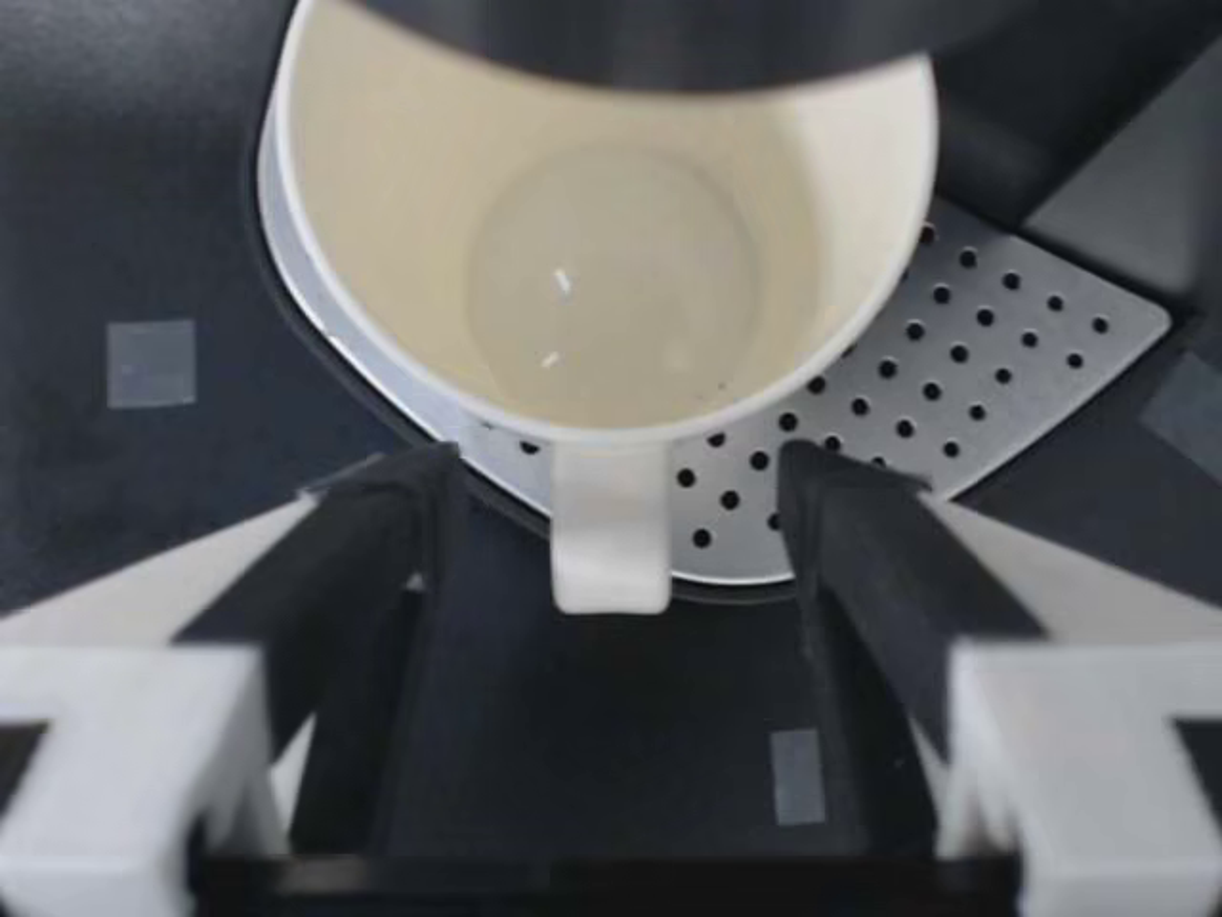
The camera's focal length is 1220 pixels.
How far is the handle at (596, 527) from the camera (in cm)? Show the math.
Actual size ≈ 1.5 cm
Edge pixels: (550, 528), (668, 527)
Apparent size = √((668 - 550)² + (528 - 527)²) = 118 px
Depth = focal length × actual size / apparent size = 1220 × 1.5 / 118 = 15.5 cm
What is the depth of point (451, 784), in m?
0.25
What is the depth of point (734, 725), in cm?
25.4
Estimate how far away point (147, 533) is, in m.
0.26
